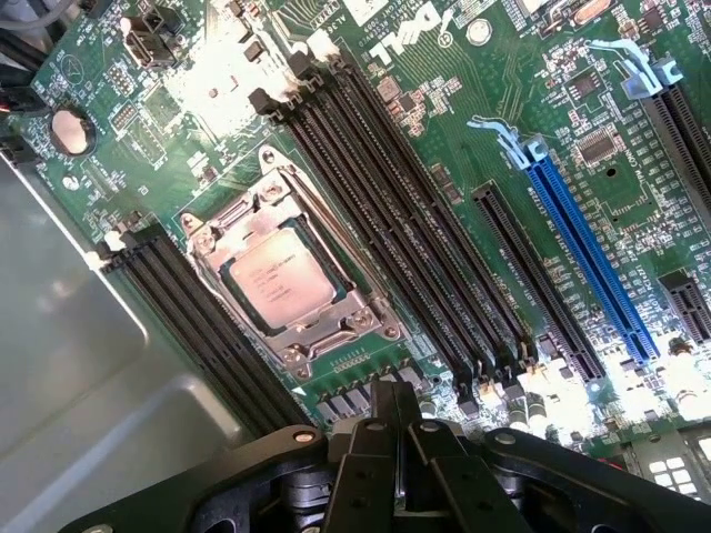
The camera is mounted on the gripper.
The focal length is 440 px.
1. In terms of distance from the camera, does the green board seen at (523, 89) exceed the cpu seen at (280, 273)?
no
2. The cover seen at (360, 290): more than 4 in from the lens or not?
yes
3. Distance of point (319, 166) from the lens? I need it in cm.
Around 17.6 cm.
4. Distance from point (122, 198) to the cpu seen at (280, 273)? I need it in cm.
~9.3 cm
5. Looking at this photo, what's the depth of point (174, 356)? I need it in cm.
24.6 cm or so.
